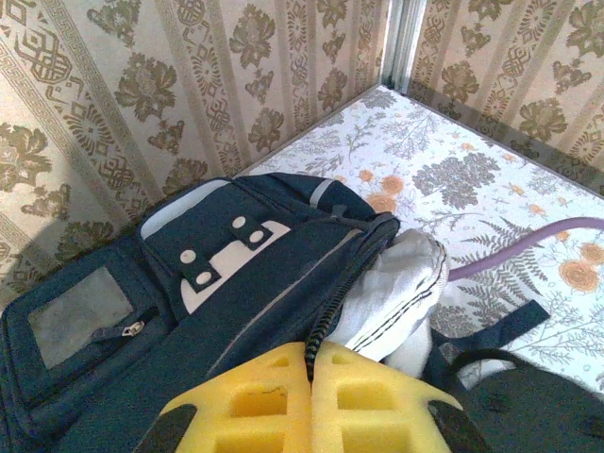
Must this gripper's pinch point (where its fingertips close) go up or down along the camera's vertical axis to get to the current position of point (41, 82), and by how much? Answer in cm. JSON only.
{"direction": "up", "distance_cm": 15.8}

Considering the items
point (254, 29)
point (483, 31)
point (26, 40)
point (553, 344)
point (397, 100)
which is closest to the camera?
point (26, 40)

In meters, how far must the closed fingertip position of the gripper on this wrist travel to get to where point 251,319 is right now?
0.182

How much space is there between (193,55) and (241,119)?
0.114 meters

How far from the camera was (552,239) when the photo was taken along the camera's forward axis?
0.443m

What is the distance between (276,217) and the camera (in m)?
0.383

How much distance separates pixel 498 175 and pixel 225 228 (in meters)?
0.381

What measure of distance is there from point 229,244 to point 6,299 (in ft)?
0.854

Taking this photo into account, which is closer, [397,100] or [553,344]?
[553,344]

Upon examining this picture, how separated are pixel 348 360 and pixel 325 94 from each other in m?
0.570

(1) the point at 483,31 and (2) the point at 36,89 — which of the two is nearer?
(2) the point at 36,89

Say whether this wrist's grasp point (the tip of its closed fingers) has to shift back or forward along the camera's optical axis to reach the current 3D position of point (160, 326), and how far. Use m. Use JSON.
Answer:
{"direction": "forward", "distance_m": 0.246}

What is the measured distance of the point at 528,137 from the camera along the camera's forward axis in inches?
22.54

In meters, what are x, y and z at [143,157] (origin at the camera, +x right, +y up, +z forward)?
(-0.186, 0.081, 0.422)

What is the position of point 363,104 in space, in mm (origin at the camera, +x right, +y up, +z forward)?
(98, 204, 611)

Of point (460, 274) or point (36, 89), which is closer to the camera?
point (36, 89)

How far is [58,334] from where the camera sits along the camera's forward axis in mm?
335

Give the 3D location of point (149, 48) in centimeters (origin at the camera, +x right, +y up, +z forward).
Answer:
(-15.3, 17.6, 35.9)

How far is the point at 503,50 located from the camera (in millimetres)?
523

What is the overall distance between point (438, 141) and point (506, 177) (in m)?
0.110

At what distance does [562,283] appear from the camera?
1.341 ft

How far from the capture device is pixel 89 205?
0.407m

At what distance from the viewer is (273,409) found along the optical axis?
0.072m

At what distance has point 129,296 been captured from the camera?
1.174 feet

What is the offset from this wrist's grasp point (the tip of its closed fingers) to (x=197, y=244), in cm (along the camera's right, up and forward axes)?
(-11.2, 1.6, 28.2)

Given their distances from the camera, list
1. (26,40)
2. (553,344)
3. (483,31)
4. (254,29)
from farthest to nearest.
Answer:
(483,31) → (254,29) → (553,344) → (26,40)

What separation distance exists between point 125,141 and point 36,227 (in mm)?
128
